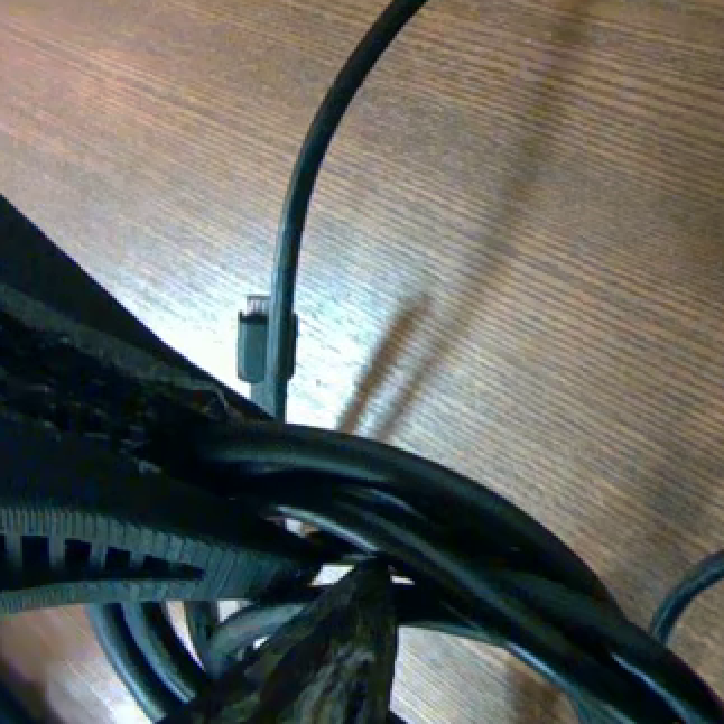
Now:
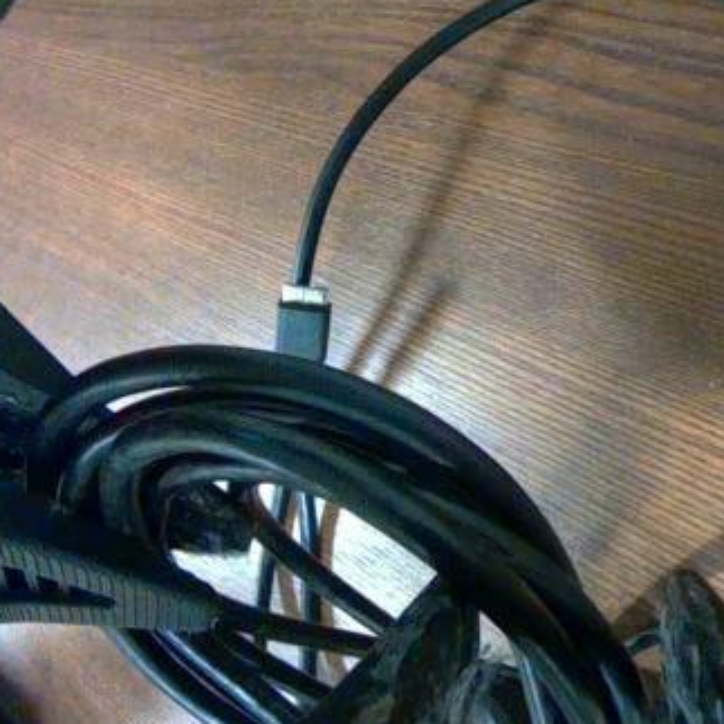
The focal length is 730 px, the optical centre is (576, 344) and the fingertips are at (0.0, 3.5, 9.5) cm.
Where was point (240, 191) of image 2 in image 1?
[219, 64]
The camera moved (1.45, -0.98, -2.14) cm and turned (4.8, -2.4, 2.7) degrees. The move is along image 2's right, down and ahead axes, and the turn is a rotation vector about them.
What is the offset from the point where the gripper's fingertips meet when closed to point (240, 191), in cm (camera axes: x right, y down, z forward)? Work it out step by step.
In image 1: (219, 64)
Lens distortion: small
Without the rotation = (219, 64) rotated by (-4.8, 2.4, -2.7) degrees = (254, 152)
Disparity in y = 152 − 191 = -39 px
Pixels from centre = 152 − 344 = -192 px
Depth = (focal length × move down − pixels from centre × move ahead) ÷ disparity = (730 × (-0.98) − (-192) × (-2.14)) ÷ (-39) = (-715.4 − 410.88) ÷ (-39) = -1126.28 ÷ (-39) = 28.9 cm
Right of the camera = (x − centre x) × depth ÷ focal length = (240 − 576) × 28.9 ÷ 730 = -13.3 cm
Down from the camera = (y − centre y) × depth ÷ focal length = (191 − 344) × 28.9 ÷ 730 = -6.1 cm
From the fingertips = (right, down, depth) − fingertips = (-13.3, -6.1, 28.9) − (0.0, 3.5, 9.5) = (-13.3, -9.6, 19.4) cm
Would closing now pinch that exact spot? no
